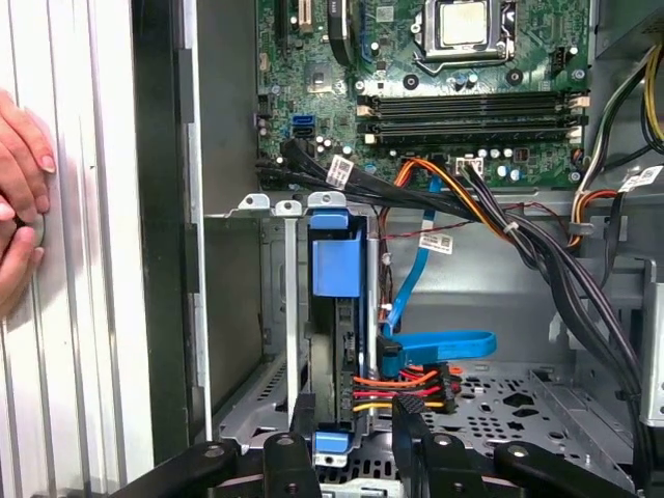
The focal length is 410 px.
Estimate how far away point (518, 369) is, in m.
0.333
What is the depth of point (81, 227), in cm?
38.5
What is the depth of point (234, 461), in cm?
10.5
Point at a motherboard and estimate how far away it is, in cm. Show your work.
Location: (452, 83)
Endpoints: (259, 91), (586, 94)
Apparent size = sqrt((586 - 259)**2 + (94 - 91)**2) = 327 px
True size ~ 24.0 cm
Distance = focal length * true size / apparent size = 410 * 24.0 / 327 = 30.1 cm
